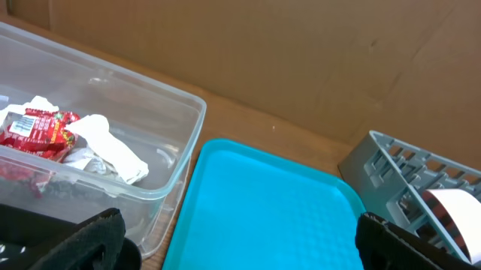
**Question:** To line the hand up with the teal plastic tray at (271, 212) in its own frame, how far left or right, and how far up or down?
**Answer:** Right by 0.046 m; down by 0.188 m.

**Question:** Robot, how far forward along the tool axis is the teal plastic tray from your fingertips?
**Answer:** Approx. 0.203 m.

